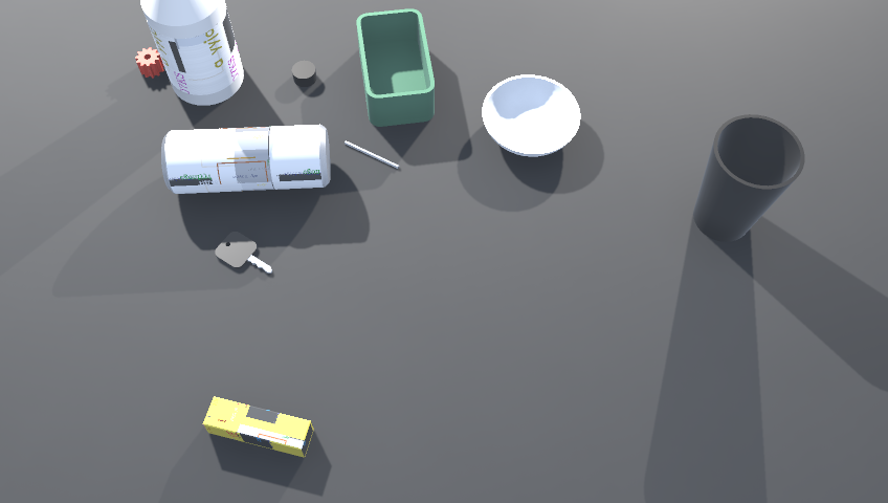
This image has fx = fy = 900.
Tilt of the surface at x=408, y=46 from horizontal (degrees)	0
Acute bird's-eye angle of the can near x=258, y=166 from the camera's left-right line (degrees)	4
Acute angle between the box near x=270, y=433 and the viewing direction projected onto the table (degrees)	78
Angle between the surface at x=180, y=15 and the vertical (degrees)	34
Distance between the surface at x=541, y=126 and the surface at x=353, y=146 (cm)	17.0
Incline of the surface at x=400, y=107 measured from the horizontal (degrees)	90
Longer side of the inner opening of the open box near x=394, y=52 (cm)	9.1
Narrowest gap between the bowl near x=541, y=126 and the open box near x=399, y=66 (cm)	4.3
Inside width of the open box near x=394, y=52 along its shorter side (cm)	5.3
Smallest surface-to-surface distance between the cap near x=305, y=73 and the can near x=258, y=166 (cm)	7.1
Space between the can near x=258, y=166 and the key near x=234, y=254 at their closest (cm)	3.5
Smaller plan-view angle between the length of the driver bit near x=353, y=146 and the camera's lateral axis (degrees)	28
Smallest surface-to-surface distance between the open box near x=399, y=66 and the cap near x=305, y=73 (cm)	4.2
